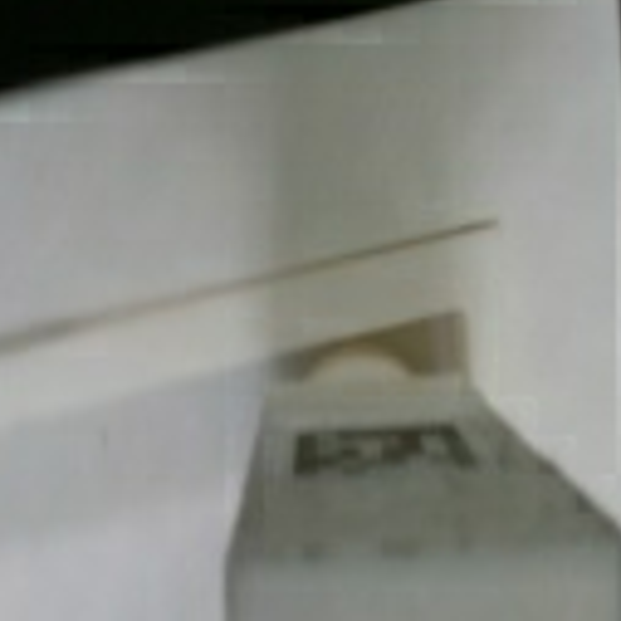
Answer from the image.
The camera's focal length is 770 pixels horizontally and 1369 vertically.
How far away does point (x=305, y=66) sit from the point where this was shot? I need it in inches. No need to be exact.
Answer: 5
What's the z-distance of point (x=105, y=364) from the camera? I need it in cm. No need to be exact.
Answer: 12
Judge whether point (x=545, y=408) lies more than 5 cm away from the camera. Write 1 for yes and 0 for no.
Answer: 1
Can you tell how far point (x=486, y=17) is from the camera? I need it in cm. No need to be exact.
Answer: 12
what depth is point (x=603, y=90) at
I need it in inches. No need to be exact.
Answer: 5
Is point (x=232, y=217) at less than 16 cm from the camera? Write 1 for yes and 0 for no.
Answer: 1
